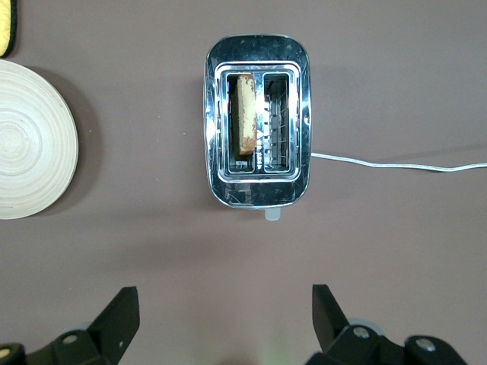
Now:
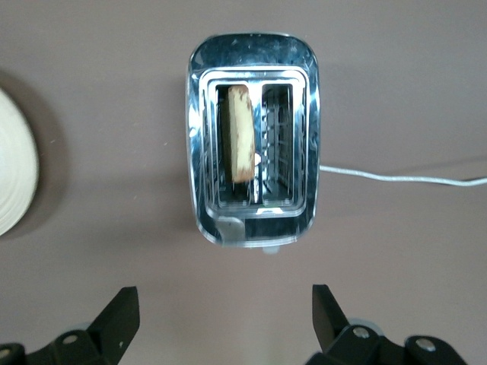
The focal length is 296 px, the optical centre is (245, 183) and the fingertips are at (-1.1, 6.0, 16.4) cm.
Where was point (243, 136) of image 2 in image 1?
[248, 112]
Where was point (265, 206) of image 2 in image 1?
[266, 173]
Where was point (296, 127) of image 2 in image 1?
[291, 109]
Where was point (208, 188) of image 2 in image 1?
[220, 158]
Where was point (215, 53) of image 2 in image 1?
[227, 50]
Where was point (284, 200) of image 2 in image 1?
[283, 170]
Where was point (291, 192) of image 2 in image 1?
[288, 165]
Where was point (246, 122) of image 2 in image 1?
[250, 100]
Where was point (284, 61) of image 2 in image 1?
[282, 56]
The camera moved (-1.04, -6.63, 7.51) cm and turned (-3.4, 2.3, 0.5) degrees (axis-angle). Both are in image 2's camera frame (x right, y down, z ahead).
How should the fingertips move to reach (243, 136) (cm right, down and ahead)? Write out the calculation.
Match in image 1: (248, 112)
Lens distortion: small
Corrected for the turn = (248, 112) rotated by (3.4, -2.3, -0.5) degrees = (235, 93)
Parallax in y = 93 - 136 = -43 px
Pixels from centre = 93 - 183 = -90 px
Depth = (focal length × move down - pixels from centre × move ahead) / parallax = (296 × (-6.63) - (-90) × 7.51) / (-43) = (-1962.48 - (-675.9)) / (-43) = -1286.58 / (-43) = 29.9 cm
Right of the camera = (x - centre x) × depth / focal length = (243 - 245) × 29.9 / 296 = -0.2 cm
Down from the camera = (y - centre y) × depth / focal length = (136 - 183) × 29.9 / 296 = -4.7 cm
Offset = (right, down, depth) - fingertips = (-0.2, -4.7, 29.9) - (-1.1, 6.0, 16.4) = (0.9, -10.7, 13.5) cm
Between the fingers? no
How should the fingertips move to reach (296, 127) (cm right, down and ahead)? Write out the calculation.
Match in image 1: (291, 109)
Lens distortion: small
Corrected for the turn = (291, 109) rotated by (3.4, -2.3, -0.5) degrees = (279, 90)
Parallax in y = 90 - 127 = -37 px
Pixels from centre = 90 - 183 = -93 px
Depth = (focal length × move down - pixels from centre × move ahead) / parallax = (296 × (-6.63) - (-93) × 7.51) / (-37) = (-1962.48 - (-698.43)) / (-37) = -1264.05 / (-37) = 34.2 cm
Right of the camera = (x - centre x) × depth / focal length = (296 - 245) × 34.2 / 296 = 5.9 cm
Down from the camera = (y - centre y) × depth / focal length = (127 - 183) × 34.2 / 296 = -6.5 cm
Offset = (right, down, depth) - fingertips = (5.9, -6.5, 34.2) - (-1.1, 6.0, 16.4) = (7.0, -12.5, 17.8) cm
Between the fingers? no
